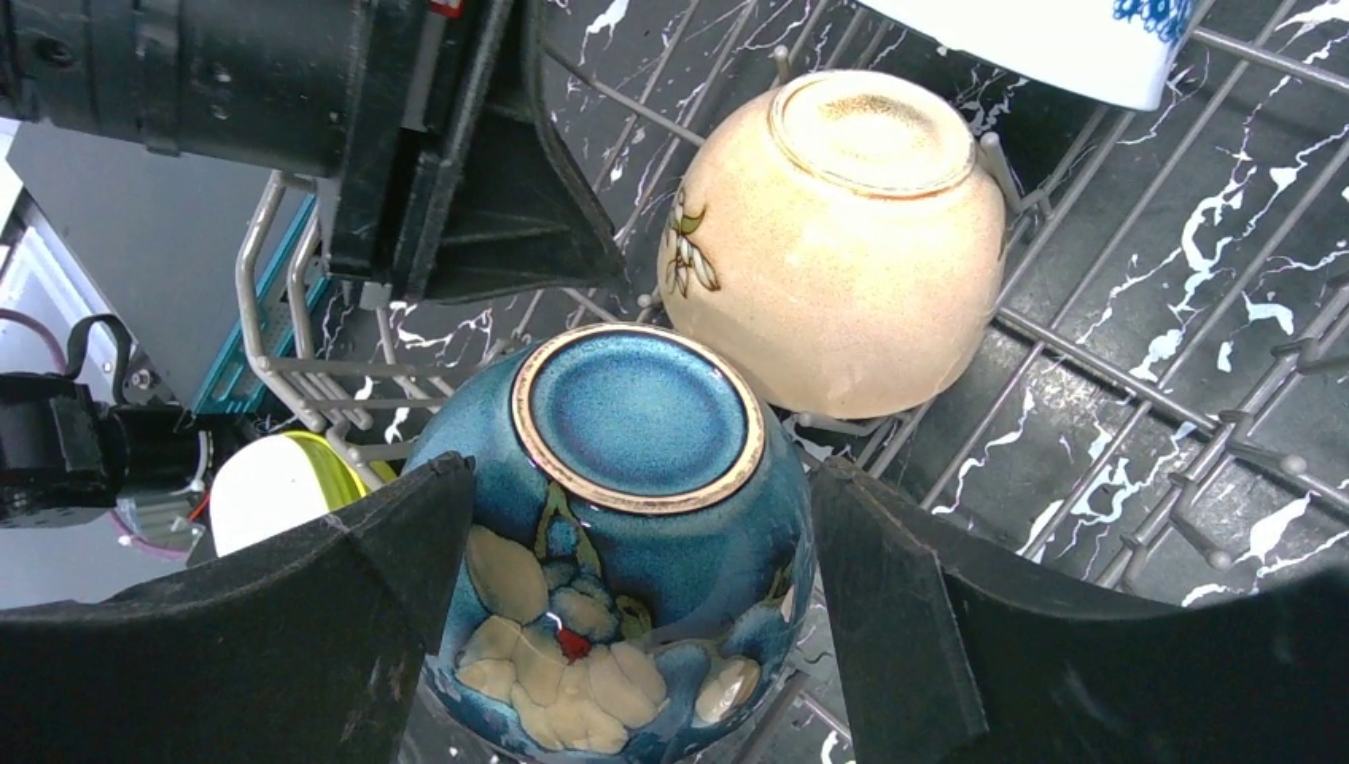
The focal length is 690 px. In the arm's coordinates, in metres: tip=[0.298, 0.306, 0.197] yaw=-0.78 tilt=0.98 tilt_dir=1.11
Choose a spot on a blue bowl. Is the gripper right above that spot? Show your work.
Blue bowl: at (629, 527)
Going straight down, the gripper lands at: (639, 470)
Offset right in the picture ≈ 0.001 m
Offset up in the picture ≈ -0.011 m
Picture right, in the arm's axes = (cos(yaw), sin(yaw)) = (cos(-0.78), sin(-0.78)) = (0.711, -0.703)
Picture up, in the arm's axes = (-sin(yaw), cos(yaw)) = (0.703, 0.711)
Move = offset right * picture right + offset up * picture up = 0.001 * (0.711, -0.703) + (-0.011) * (0.703, 0.711) = (-0.007, -0.009) m
Goal = tip + move = (0.298, 0.306) + (-0.007, -0.009) = (0.291, 0.297) m
Distance to move = sqrt((-0.007)^2 + (-0.009)^2) = 0.011 m
Lined up (within 0.02 m)? 0.011 < 0.02, so yes
